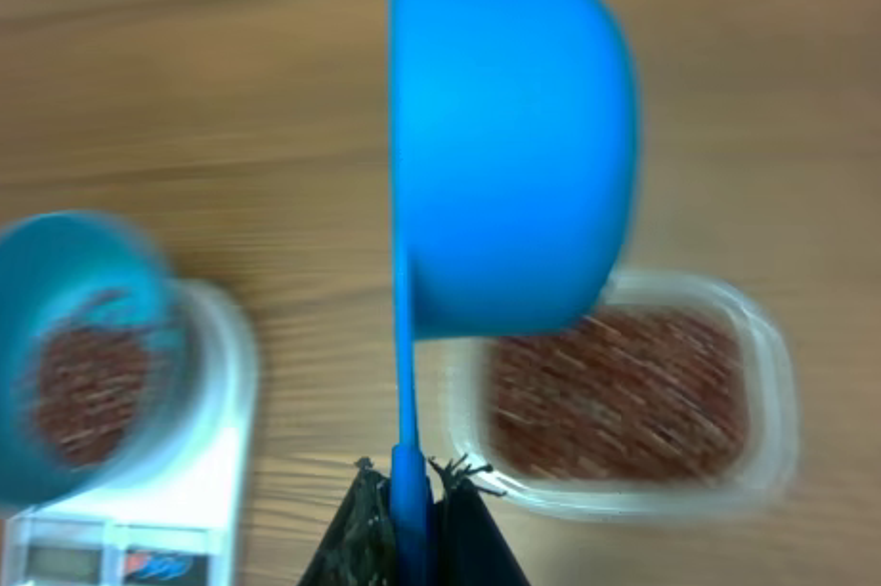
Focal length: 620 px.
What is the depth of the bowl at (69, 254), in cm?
37.5
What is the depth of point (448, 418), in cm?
39.5
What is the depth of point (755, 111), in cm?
41.5
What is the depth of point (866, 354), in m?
0.36
